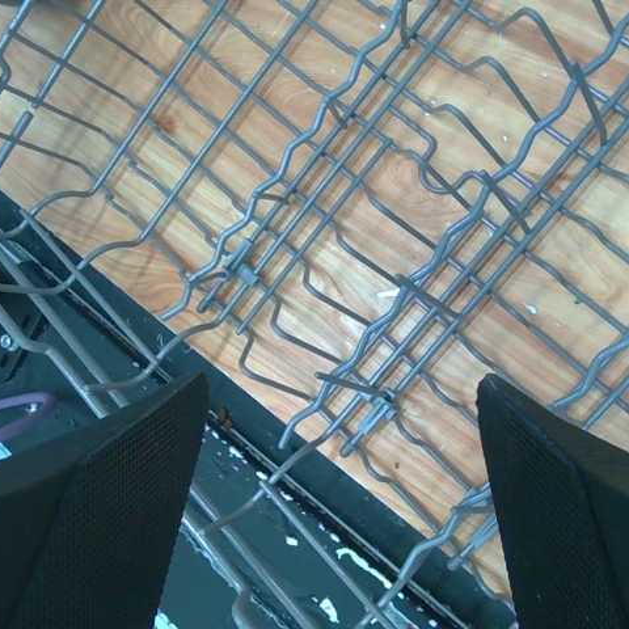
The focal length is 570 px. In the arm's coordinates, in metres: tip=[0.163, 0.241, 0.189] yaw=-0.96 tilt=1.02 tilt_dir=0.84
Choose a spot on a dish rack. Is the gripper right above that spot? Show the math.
Dish rack: pixel (416, 45)
Where the gripper would land: (460, 381)
Offset right in the image ~ -0.021 m
Offset up in the image ~ 0.198 m
Image right, in the arm's axes = (cos(yaw), sin(yaw)) = (cos(-0.96), sin(-0.96)) = (0.574, -0.819)
Image up, in the arm's axes = (-sin(yaw), cos(yaw)) = (0.819, 0.574)
Move = offset right * image right + offset up * image up = -0.021 * (0.574, -0.819) + 0.198 * (0.819, 0.574) = (0.150, 0.131) m
Target = tip + move = (0.163, 0.241) + (0.150, 0.131) = (0.313, 0.372) m
Length of the move = sqrt(0.150**2 + 0.131**2) = 0.199 m
Lined up (within 0.02 m)? 0.199 >= 0.02, so no
